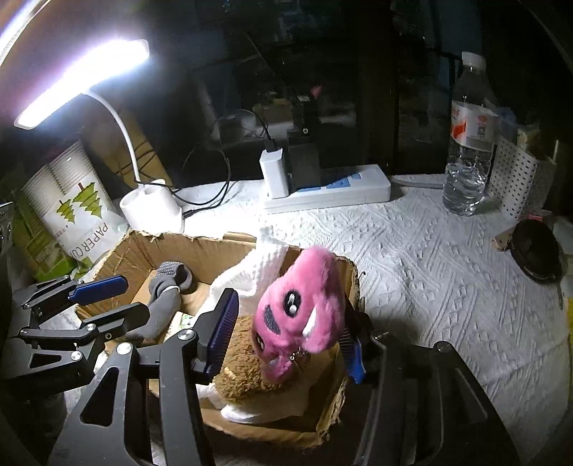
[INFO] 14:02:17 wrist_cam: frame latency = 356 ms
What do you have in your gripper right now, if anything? A pink plush toy is between the gripper's jaws.
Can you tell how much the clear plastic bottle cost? No, the photo can't show its price.
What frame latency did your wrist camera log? The logged frame latency was 356 ms.
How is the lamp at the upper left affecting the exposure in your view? Its light is overexposed and glaring.
The point at (226, 93): how much farther than the point at (419, 306)? Answer in m. Roughly is fine. 0.13
Please compute the straight-line distance between the brown plush at pixel (240, 373) and the pink plush at pixel (301, 312). Answer in m. Roughly is fine. 0.06
